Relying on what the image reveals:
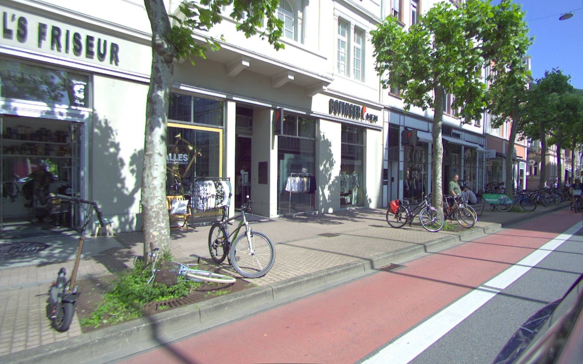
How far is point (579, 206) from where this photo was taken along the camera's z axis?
15.9 meters

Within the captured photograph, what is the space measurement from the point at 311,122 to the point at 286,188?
3.38 meters

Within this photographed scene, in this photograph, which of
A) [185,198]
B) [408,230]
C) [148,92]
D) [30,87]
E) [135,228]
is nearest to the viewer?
[148,92]

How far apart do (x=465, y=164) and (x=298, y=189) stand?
2280 cm

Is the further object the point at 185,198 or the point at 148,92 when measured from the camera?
the point at 185,198

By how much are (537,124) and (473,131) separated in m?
3.95

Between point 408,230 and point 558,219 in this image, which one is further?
point 558,219

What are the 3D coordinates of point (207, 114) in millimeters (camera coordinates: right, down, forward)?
(-2988, -2292, 11198)

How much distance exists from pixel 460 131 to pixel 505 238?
652 inches

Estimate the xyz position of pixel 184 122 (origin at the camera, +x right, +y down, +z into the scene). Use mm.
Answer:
(-3024, -1580, 8815)

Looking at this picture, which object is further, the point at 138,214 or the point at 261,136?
the point at 261,136

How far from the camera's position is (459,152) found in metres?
23.0

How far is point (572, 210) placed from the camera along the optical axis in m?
16.2

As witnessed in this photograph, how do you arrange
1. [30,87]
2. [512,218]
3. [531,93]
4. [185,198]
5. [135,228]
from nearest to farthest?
1. [135,228]
2. [185,198]
3. [30,87]
4. [512,218]
5. [531,93]

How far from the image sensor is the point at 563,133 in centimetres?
2497

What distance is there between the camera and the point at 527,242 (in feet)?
24.6

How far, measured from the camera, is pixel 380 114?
15.5 metres

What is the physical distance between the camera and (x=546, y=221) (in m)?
11.7

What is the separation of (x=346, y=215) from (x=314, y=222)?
8.06 feet

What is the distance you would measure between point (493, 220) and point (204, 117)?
36.9 ft

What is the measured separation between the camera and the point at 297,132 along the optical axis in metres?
11.8

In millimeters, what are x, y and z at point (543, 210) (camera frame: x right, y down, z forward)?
(13025, 1541, 15346)

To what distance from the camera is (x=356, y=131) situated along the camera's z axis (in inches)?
580
